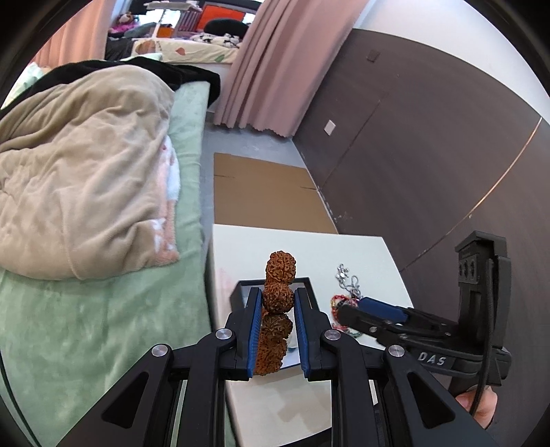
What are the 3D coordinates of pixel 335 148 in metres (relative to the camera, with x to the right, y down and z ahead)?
(0.379, -0.583, 1.231)

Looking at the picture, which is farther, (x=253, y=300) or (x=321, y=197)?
(x=321, y=197)

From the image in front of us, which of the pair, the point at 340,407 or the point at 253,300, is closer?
the point at 340,407

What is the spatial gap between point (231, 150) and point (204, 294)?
1.25 metres

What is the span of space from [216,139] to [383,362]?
156.2cm

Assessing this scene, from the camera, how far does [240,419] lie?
19.1cm

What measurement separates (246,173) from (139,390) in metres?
1.27

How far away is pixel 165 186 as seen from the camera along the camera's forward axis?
1.122 ft

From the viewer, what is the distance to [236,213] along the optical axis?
3.331 ft

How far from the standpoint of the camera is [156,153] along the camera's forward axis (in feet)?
1.21

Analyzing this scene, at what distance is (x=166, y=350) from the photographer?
61mm

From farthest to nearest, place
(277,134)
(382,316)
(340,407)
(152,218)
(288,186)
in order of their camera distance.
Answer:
(277,134) → (288,186) → (152,218) → (382,316) → (340,407)

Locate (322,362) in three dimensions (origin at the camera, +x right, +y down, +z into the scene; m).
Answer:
(0.016, 0.043, 0.064)

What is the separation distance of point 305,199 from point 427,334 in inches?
47.45

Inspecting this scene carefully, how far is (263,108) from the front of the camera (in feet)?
4.52

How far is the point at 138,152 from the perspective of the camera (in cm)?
32.2

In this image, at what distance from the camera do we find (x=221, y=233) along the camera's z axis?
0.36 metres
